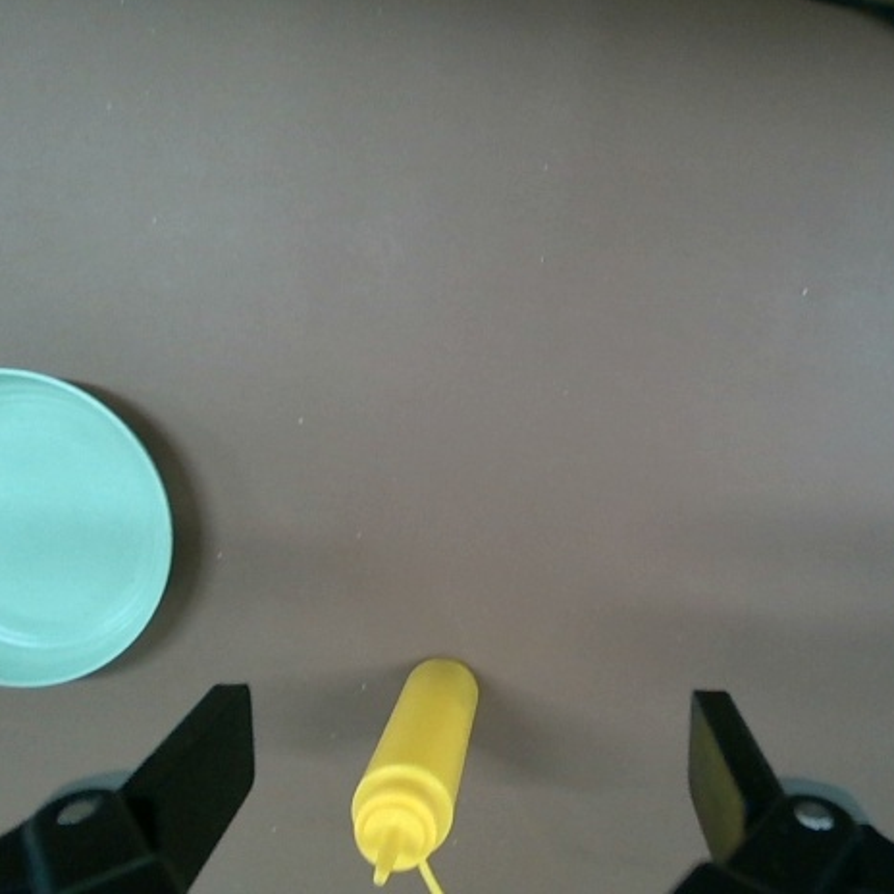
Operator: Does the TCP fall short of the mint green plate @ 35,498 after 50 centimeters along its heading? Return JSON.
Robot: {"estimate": false}
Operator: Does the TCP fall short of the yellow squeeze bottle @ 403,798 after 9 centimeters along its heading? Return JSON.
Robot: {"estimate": true}
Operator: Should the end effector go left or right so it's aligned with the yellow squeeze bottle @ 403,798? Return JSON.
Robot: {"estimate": "left"}
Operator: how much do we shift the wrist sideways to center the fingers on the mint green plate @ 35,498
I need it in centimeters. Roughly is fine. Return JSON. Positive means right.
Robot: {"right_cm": -30}
